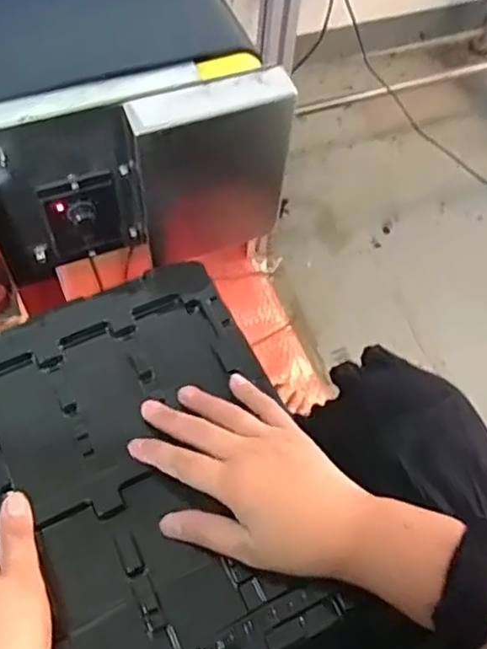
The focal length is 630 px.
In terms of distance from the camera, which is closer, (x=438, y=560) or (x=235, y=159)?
(x=438, y=560)

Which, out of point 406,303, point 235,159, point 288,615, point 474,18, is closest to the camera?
point 288,615

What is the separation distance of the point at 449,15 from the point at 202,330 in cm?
161.9

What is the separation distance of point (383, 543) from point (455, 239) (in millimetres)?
1147

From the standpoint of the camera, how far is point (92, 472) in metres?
0.424

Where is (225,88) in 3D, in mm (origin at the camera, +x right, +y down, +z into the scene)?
(-13, -171, 448)

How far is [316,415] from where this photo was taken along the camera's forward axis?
597 millimetres

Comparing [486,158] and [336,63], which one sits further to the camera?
[336,63]

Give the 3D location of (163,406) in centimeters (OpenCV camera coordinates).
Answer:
(-5.7, 5.7, 44.7)

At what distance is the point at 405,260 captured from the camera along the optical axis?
1.356 meters

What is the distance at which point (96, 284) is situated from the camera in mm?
888

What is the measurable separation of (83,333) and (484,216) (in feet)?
3.922

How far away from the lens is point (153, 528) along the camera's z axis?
1.358ft

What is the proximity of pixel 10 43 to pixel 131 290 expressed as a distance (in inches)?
14.54

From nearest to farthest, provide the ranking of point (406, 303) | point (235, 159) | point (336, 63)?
point (235, 159) < point (406, 303) < point (336, 63)

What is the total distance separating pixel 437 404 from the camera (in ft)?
1.729

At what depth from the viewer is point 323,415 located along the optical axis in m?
0.591

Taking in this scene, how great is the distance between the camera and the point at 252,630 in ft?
1.290

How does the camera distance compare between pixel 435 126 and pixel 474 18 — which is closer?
pixel 435 126

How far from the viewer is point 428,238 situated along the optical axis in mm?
1395

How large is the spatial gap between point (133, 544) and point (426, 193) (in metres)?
1.231

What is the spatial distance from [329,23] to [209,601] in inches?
53.69

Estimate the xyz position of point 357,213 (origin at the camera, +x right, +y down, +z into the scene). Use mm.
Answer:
(251, -247, 1390)
